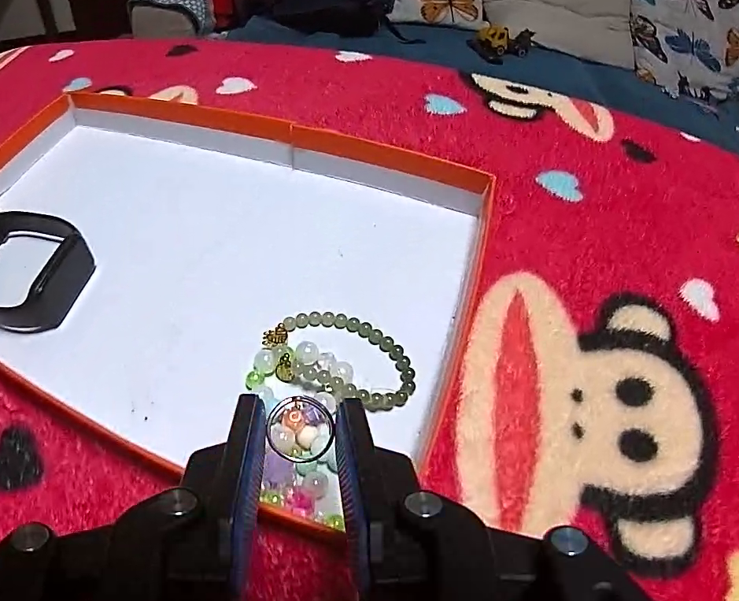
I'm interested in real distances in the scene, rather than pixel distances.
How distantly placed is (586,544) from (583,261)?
0.21 meters

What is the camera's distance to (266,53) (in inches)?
15.46

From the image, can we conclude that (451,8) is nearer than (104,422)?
No

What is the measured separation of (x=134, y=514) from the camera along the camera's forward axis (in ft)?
0.23

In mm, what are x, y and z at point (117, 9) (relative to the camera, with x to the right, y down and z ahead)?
(-1255, -1520, 1929)

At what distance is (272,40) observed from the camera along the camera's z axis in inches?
45.75

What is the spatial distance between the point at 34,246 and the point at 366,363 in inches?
7.75

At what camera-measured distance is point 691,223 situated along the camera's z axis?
0.922 feet

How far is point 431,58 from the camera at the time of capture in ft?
3.81

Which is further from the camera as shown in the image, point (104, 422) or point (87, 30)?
point (87, 30)

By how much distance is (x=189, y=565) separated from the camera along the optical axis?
2.63 inches

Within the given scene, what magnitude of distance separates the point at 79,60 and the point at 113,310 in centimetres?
37.3

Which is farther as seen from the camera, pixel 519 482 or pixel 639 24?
pixel 639 24

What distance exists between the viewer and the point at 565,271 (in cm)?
24.4

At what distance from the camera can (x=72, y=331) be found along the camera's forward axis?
0.20 m

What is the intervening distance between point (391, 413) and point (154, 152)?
223 millimetres

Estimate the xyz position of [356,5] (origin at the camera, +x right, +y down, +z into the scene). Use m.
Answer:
(-0.011, -0.800, 1.149)
